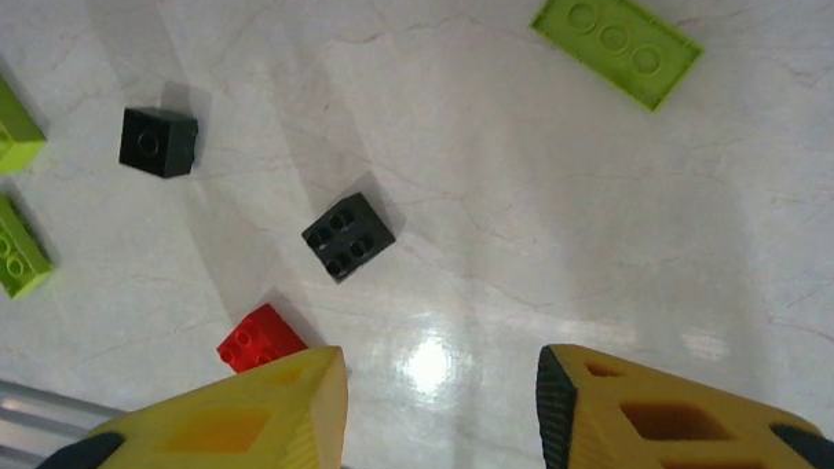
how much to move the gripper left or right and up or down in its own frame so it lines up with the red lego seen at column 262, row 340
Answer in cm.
Left by 9.3 centimetres, down by 13.4 centimetres.
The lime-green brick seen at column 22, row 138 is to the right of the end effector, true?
No.
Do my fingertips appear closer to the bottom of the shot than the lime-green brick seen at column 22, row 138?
Yes.
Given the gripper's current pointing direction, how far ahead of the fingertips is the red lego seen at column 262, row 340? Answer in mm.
Roughly 148 millimetres.
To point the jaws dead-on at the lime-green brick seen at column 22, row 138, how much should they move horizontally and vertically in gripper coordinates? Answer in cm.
Left by 24.7 centimetres, down by 5.1 centimetres.
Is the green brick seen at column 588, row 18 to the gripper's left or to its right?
Right.
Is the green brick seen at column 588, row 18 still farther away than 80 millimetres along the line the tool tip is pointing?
Yes.
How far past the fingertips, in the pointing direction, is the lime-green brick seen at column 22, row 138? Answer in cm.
Roughly 22.6 centimetres.
